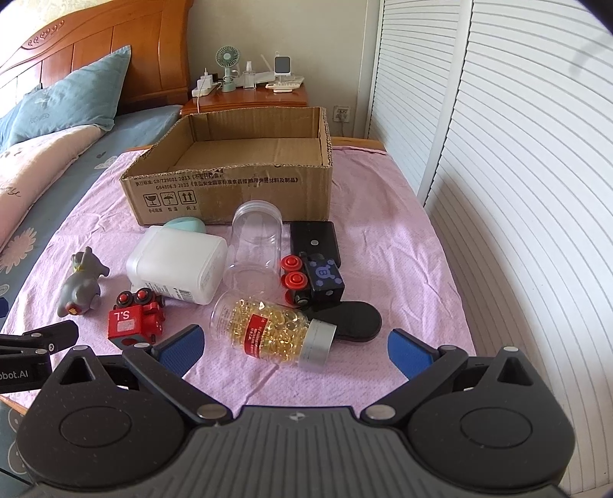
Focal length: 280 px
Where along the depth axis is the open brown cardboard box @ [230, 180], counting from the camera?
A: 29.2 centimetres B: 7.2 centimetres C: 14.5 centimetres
A
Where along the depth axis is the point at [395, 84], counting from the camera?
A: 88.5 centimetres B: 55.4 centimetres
A
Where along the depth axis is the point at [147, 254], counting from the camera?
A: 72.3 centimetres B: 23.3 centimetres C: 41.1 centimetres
B
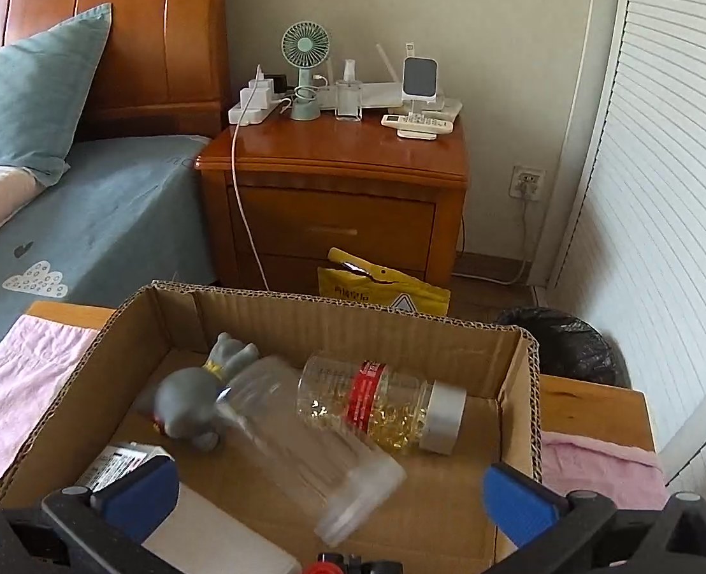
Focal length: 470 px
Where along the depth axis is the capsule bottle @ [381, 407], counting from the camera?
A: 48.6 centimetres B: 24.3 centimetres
B
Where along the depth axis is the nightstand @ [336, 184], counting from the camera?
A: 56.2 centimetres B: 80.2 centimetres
B
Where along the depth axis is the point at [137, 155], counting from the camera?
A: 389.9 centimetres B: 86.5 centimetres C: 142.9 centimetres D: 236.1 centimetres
B
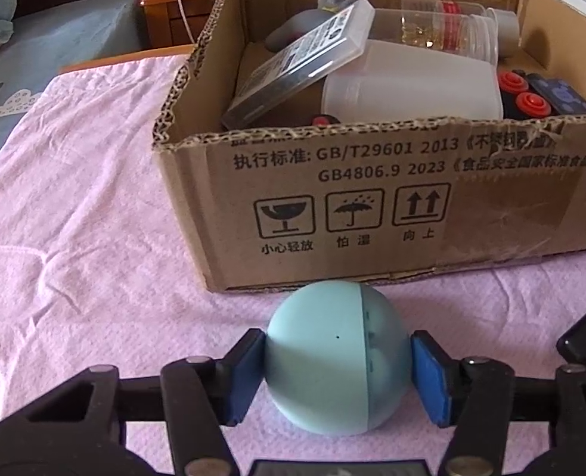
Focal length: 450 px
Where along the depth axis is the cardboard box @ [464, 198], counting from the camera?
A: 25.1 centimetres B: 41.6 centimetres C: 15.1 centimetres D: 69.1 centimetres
C
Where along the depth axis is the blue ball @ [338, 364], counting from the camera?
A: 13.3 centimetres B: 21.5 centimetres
A
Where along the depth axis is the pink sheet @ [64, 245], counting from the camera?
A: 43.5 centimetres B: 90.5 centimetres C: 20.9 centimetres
C
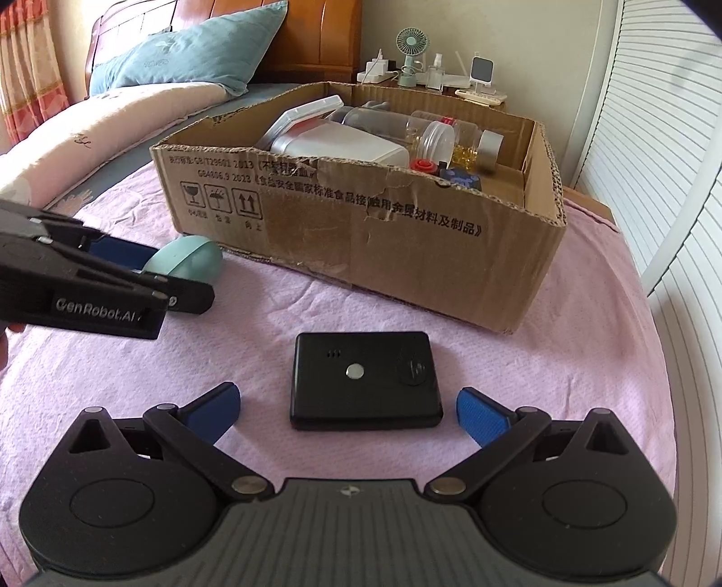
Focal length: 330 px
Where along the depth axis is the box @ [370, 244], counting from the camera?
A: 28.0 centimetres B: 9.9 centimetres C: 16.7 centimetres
C
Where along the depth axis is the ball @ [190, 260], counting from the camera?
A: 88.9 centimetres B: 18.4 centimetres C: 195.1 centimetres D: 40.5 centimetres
B
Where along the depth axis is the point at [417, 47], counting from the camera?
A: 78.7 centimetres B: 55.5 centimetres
A
